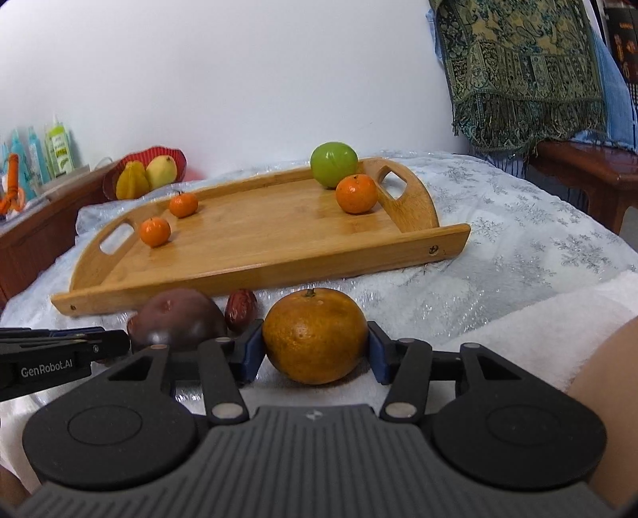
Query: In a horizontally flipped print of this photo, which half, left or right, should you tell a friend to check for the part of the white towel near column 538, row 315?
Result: Left
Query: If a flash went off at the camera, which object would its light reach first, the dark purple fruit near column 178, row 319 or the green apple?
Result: The dark purple fruit
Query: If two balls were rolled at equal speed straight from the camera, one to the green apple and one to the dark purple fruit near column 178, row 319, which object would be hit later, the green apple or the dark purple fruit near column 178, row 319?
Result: The green apple
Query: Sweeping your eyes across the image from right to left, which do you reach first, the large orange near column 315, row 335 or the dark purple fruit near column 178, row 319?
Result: The large orange
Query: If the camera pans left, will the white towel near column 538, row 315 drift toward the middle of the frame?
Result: No
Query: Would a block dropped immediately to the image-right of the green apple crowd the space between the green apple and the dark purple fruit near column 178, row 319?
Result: No
